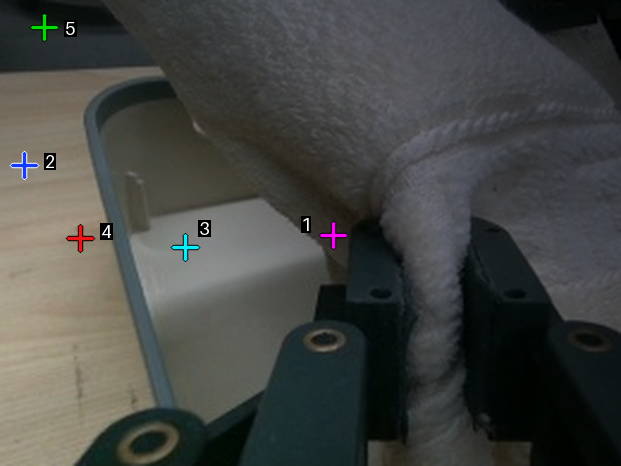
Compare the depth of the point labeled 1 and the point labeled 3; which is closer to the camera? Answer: the point labeled 1
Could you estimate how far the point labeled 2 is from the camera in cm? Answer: 34.8 centimetres
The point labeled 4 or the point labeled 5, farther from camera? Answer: the point labeled 5
